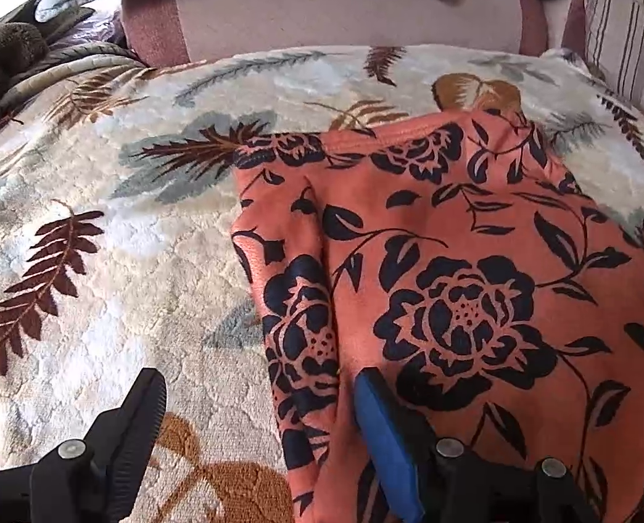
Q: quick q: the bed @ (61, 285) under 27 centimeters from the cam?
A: Yep
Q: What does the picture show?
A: A gripper's two jaws reach toward an orange-red cloth with dark floral patterns lying on a leaf-patterned quilted cover.
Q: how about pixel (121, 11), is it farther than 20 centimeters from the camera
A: Yep
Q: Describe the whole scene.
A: An orange-red fabric item printed with dark flowers and leaves lies on a cream quilted cover decorated with brown and grey-green leaves. Two gripper jaws come in from the bottom edge, one black and one with a blue face. Pinkish and striped fabric surfaces are visible at the back, with some dark items at the upper left.
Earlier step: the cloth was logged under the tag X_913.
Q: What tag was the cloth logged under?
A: The cloth was logged under the tag X_913.
